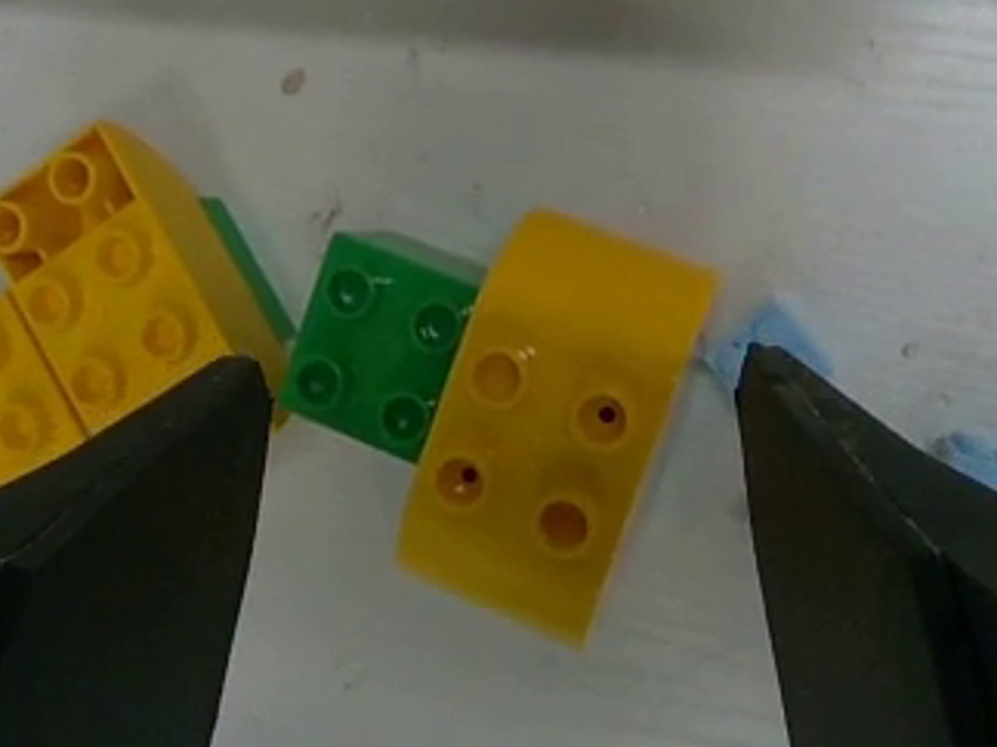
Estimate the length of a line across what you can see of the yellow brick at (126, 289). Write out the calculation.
True span ≈ 3.5 cm
Edge pixels: (37, 341), (216, 238)
Span in the image = √((216 − 37)² + (341 − 238)²) = 207 px
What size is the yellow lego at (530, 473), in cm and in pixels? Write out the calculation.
True span ≈ 5.8 cm
Edge pixels: (483, 602), (618, 237)
Span in the image = √((618 − 483)² + (602 − 237)²) = 389 px
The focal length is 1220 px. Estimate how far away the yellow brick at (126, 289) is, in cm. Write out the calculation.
Distance from the camera = focal length × true span ÷ span in the image = 1220 × 3.5 ÷ 207 = 20.6 cm
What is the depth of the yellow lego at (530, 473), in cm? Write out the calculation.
Distance from the camera = focal length × true span ÷ span in the image = 1220 × 5.8 ÷ 389 = 18.2 cm
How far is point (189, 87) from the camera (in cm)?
24.0
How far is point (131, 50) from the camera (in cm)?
24.3
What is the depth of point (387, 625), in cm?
23.0
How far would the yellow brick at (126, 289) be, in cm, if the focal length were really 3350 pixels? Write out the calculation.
Distance from the camera = focal length × true span ÷ span in the image = 3350 × 3.5 ÷ 207 = 56.6 cm
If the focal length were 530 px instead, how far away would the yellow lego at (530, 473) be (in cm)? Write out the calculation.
Distance from the camera = focal length × true span ÷ span in the image = 530 × 5.8 ÷ 389 = 7.9 cm
